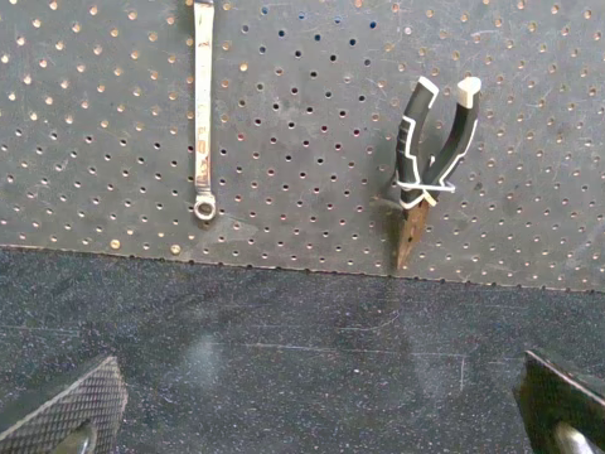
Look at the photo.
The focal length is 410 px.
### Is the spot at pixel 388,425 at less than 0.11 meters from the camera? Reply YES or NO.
NO.

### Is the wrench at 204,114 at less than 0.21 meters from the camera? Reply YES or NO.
NO.

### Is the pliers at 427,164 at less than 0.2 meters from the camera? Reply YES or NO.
NO.

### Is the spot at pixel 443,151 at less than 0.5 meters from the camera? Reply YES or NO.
YES.

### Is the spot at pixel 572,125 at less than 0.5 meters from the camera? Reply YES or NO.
YES.

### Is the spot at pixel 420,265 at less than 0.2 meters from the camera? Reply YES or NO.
NO.

